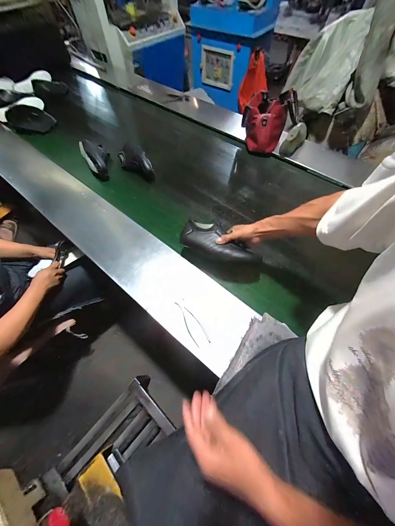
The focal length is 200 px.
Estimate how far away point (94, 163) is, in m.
0.942
